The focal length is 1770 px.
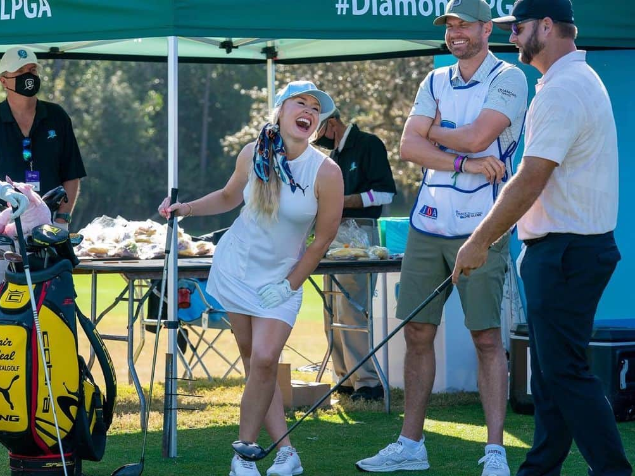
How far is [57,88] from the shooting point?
6698 centimetres

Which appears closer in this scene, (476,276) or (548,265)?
(548,265)

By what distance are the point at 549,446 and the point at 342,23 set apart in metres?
2.43

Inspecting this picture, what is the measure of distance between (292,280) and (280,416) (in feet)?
2.26

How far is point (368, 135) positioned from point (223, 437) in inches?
105

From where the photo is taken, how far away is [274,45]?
501 inches

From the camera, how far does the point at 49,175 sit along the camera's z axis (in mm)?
10112

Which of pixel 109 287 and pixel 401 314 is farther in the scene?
pixel 109 287

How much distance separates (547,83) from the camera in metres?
6.47

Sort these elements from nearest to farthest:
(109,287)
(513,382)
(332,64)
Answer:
1. (513,382)
2. (109,287)
3. (332,64)

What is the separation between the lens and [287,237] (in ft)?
25.1

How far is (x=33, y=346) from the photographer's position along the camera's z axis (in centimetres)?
688

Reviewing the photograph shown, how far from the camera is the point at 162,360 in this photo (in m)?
16.0

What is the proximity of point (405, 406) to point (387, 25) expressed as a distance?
1794 mm

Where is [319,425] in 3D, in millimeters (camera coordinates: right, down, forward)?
(11, 1086, 10262)

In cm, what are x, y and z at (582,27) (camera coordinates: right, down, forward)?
(134, -106, 894)

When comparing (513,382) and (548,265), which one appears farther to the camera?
(513,382)

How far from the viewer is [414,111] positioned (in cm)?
819

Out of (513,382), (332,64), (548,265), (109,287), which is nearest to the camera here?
(548,265)

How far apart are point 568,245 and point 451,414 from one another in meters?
4.39

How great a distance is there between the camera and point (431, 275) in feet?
26.5

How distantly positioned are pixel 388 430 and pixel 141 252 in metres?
1.90

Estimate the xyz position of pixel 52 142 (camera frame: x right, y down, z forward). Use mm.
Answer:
(-1522, -548, 10193)
